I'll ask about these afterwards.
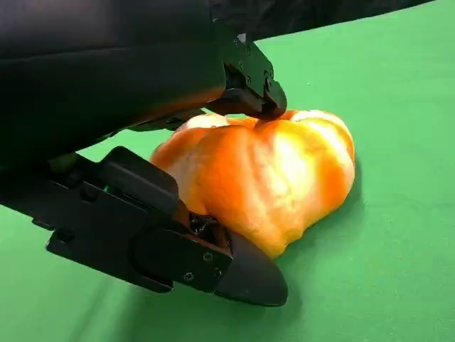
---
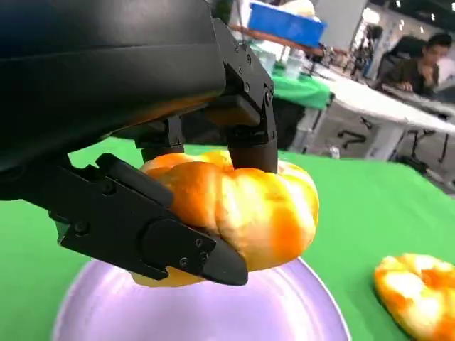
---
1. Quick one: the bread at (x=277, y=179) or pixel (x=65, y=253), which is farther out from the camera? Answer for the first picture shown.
It's the bread at (x=277, y=179).
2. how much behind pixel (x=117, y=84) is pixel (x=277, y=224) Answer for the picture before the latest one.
Pixel (x=277, y=224) is 4.9 centimeters farther back.
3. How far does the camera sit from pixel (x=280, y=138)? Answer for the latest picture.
Looks like 91.0 centimeters.
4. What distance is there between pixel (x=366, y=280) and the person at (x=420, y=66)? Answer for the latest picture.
Somewhere around 284.6 centimeters.
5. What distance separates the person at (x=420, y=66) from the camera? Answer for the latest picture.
Maybe 245.0 centimeters.
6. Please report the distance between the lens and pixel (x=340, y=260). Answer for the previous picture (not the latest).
11.9 centimeters from the camera.
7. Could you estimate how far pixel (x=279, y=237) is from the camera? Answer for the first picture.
I'd say 11.3 centimeters.
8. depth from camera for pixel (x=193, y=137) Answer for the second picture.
The camera is 80.2 centimeters from pixel (x=193, y=137).
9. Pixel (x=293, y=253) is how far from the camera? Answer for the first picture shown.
Roughly 12.9 centimeters from the viewpoint.
